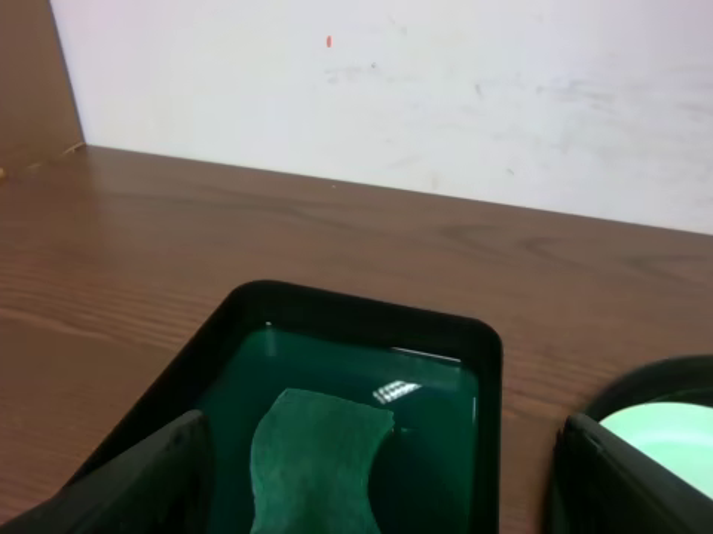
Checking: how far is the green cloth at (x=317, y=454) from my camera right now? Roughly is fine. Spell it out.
Twenty-five centimetres.
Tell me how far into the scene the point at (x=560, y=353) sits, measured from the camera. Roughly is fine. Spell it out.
Thirty-six centimetres.
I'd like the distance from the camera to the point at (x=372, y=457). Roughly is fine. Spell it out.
Twenty-five centimetres.
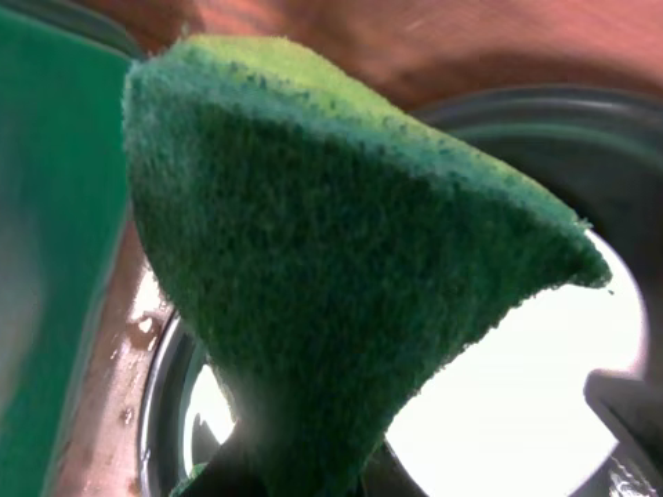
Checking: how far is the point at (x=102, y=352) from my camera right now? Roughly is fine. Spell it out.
Twenty-one centimetres.
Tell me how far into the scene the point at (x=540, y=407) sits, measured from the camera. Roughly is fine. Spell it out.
Twenty-five centimetres.
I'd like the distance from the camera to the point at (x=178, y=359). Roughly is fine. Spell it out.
Twenty-one centimetres.
